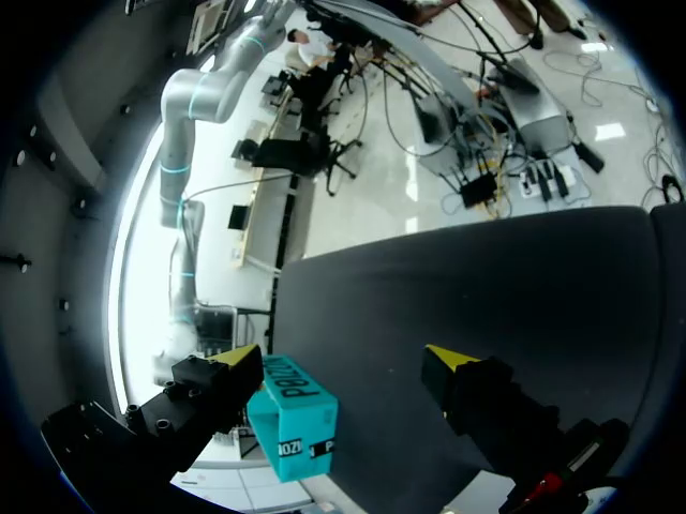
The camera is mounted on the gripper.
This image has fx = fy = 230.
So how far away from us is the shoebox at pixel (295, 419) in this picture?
approx. 43 cm
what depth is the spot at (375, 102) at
approx. 201 cm
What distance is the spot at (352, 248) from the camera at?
approx. 57 cm
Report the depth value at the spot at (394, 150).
approx. 164 cm
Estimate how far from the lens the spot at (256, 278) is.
approx. 302 cm
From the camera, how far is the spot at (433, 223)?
approx. 125 cm
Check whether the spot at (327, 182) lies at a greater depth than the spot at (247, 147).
yes
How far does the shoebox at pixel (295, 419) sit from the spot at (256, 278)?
approx. 283 cm
